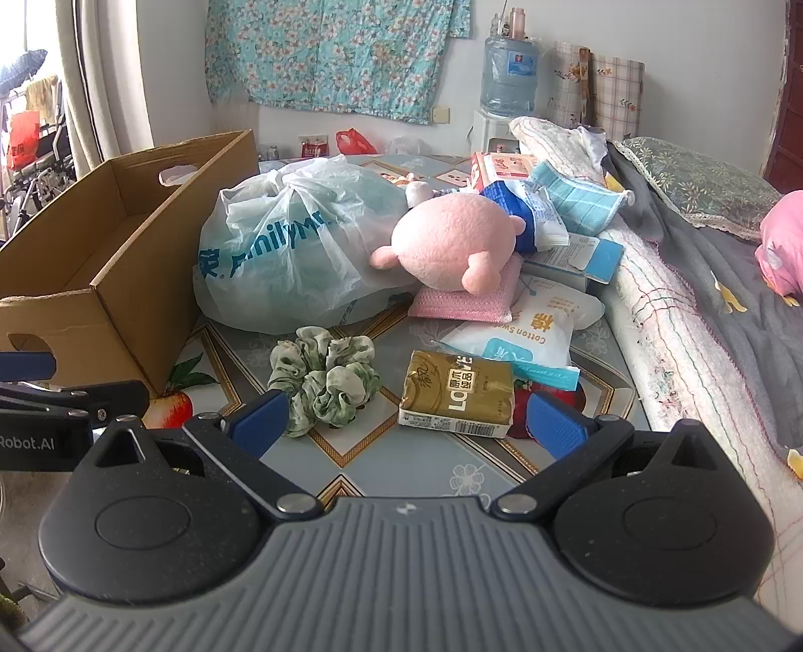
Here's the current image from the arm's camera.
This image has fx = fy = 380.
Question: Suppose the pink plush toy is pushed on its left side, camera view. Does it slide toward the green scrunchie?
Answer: no

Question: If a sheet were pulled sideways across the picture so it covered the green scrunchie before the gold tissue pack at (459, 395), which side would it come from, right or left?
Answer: left

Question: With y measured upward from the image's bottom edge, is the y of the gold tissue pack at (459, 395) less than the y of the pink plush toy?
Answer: yes

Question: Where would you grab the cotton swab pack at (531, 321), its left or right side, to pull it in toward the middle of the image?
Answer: left

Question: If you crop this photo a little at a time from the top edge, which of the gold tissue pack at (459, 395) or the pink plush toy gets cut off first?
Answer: the pink plush toy

